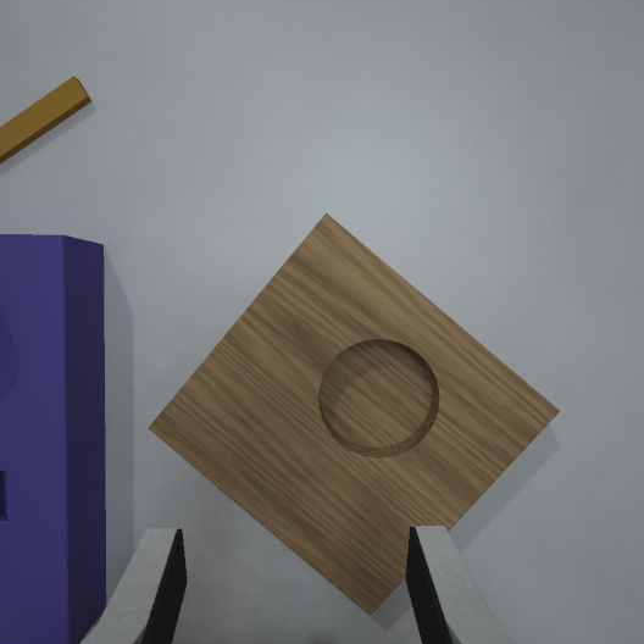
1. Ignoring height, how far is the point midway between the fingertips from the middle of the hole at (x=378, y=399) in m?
approx. 0.033 m
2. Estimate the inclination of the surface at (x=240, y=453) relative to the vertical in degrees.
approx. 90°
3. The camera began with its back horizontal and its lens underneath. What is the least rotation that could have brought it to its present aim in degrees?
approx. 3°
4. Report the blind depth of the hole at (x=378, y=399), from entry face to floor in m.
approx. 0.011 m
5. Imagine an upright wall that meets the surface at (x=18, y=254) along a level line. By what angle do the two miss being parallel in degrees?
approx. 90°
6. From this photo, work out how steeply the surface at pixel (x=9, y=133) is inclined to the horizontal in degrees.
approx. 0°
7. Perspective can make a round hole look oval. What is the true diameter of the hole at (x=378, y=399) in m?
approx. 0.038 m
